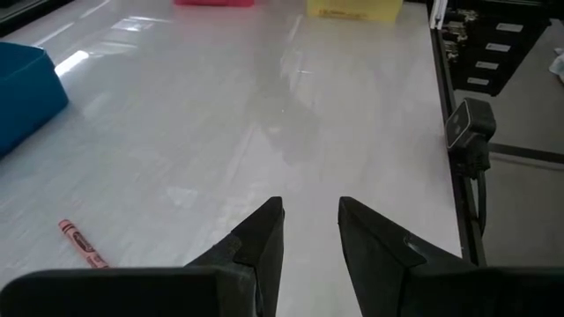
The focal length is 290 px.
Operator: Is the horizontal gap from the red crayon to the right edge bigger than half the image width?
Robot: yes
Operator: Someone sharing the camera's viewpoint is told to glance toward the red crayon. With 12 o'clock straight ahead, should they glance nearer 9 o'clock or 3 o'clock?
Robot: 9 o'clock
